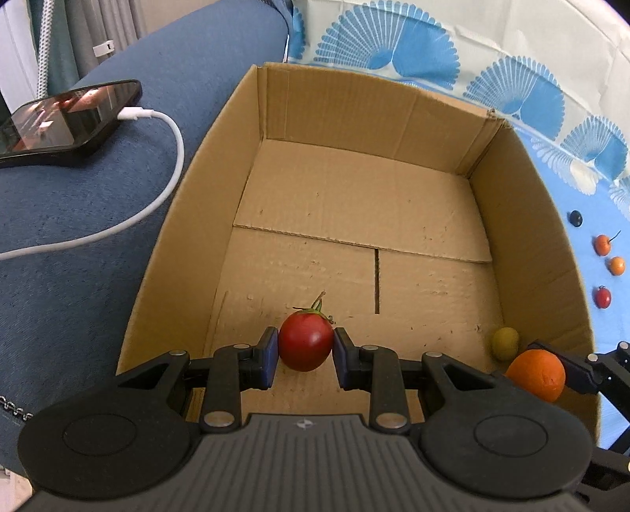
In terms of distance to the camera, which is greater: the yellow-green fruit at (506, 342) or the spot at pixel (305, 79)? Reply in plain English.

The farther one is the spot at pixel (305, 79).

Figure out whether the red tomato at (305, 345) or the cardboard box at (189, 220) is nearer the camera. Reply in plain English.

It's the red tomato.

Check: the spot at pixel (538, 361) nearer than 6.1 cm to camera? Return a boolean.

False

